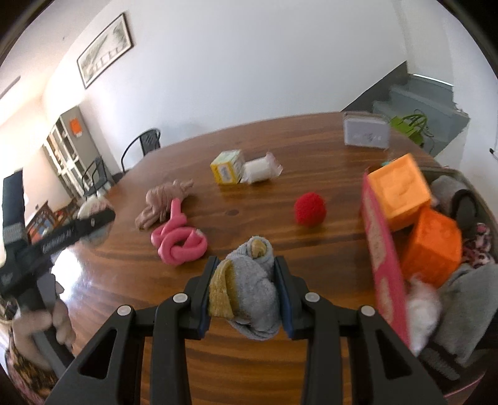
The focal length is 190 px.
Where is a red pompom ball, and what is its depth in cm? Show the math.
Pixel: (310, 208)
Endpoints: (308, 192), (312, 228)
Span in the image = √((312 − 308)² + (228 − 192)²) = 36 px
True span ≈ 4.3 cm
Depth = focal length × true span ÷ span in the image = 190 × 4.3 ÷ 36 = 22.7 cm
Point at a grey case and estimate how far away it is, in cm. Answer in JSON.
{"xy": [367, 132], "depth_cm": 32.1}
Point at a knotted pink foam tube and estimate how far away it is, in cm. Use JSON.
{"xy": [179, 241], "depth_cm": 24.0}
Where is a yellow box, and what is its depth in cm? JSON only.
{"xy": [227, 167], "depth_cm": 32.9}
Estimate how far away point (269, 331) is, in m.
0.083
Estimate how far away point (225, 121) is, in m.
1.827
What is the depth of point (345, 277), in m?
0.163
